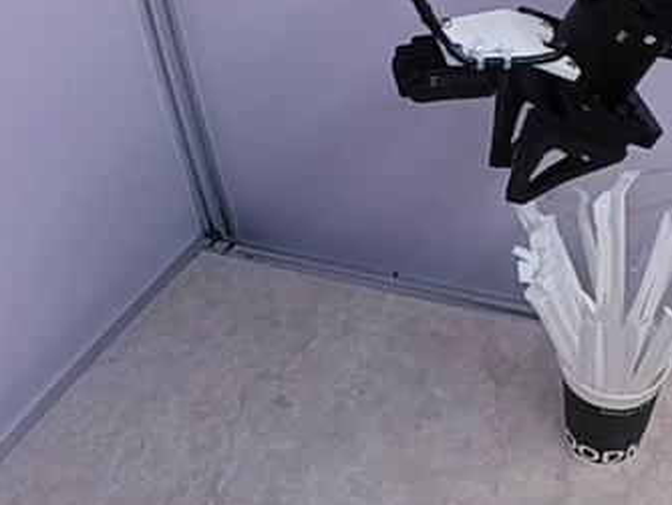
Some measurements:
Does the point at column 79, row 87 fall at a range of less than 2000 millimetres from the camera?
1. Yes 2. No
1
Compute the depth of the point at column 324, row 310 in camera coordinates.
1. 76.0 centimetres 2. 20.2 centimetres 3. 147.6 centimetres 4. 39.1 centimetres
1
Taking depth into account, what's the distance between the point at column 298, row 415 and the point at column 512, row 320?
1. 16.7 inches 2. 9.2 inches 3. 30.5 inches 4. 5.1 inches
2
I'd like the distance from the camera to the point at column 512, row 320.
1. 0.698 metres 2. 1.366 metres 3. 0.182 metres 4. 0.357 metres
1
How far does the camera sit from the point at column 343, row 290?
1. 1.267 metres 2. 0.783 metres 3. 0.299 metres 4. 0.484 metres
2
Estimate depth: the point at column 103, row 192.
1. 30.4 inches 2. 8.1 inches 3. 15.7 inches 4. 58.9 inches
1
